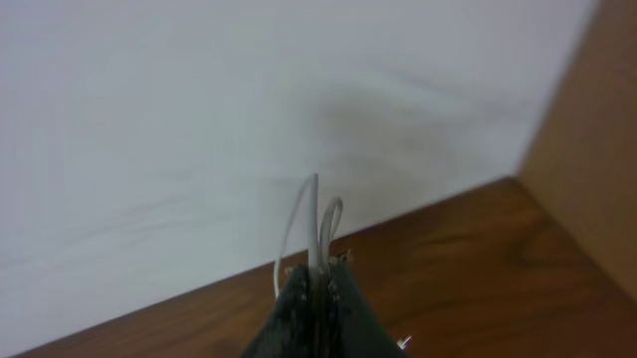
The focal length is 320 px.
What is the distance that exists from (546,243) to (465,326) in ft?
0.446

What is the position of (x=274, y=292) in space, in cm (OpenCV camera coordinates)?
(-4.6, 12.9, 36.1)

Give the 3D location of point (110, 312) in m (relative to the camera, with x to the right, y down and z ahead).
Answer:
(-0.227, 0.150, 0.355)

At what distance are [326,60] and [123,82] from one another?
12.6 cm

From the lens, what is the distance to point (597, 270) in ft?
1.066

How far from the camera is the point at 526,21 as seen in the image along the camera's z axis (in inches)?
9.57

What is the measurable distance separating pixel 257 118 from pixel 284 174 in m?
0.065

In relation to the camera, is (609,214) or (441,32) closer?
(441,32)

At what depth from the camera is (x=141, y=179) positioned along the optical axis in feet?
0.789

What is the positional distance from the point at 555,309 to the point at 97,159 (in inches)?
16.35

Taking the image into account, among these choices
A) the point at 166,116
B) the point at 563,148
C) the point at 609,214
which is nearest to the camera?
the point at 166,116

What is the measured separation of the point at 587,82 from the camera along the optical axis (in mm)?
279

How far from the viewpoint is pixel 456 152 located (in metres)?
0.339

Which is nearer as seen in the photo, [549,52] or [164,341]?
[549,52]

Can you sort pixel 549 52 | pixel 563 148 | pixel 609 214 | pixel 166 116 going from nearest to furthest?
pixel 166 116 < pixel 549 52 < pixel 609 214 < pixel 563 148

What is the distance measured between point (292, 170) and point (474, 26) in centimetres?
17.8

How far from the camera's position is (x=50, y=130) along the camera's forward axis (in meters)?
0.195

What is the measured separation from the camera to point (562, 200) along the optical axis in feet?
1.146

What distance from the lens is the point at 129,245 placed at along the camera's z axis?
286 mm

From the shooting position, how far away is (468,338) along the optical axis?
304mm

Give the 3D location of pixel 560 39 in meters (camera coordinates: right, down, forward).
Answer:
(0.204, -0.115, 0.266)

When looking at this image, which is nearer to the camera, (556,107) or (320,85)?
(320,85)

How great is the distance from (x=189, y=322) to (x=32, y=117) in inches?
10.08
